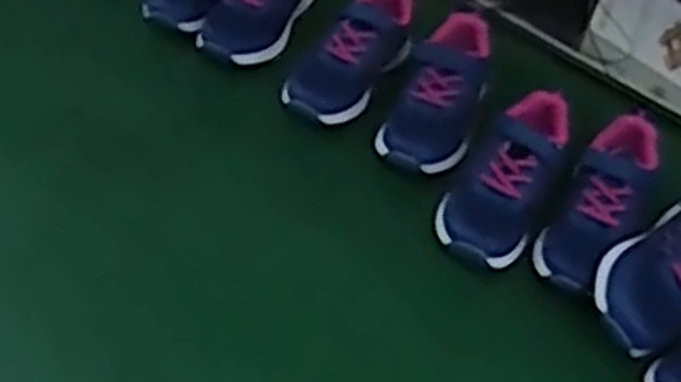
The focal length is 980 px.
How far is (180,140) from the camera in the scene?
3.197 ft

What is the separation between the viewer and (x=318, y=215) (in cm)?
90.3

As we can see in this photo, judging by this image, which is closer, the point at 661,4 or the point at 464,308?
the point at 464,308

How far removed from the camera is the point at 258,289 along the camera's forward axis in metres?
0.858

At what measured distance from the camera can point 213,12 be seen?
101.4cm

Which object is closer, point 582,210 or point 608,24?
point 582,210

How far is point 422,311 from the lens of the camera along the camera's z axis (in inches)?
33.27

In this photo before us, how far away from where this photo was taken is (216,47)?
3.295 feet

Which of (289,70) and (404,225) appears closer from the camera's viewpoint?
(404,225)

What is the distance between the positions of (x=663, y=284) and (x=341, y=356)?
0.264m

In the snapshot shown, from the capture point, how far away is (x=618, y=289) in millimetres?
811

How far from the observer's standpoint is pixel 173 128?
986 mm

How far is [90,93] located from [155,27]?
0.100 m

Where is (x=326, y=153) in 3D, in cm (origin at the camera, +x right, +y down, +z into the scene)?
(-1.4, -3.6, 94.7)

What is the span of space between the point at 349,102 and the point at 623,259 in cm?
29.8

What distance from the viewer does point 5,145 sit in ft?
3.229

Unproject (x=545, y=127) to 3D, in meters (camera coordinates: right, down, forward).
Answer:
(0.187, -0.059, 0.926)

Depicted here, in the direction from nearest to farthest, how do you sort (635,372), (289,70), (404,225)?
1. (635,372)
2. (404,225)
3. (289,70)

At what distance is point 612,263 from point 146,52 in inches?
20.59

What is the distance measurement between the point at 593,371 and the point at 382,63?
0.361 metres

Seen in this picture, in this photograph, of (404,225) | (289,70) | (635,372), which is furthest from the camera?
(289,70)

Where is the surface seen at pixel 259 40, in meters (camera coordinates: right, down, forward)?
(-0.083, -0.154, 1.006)

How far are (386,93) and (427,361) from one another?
11.34 inches
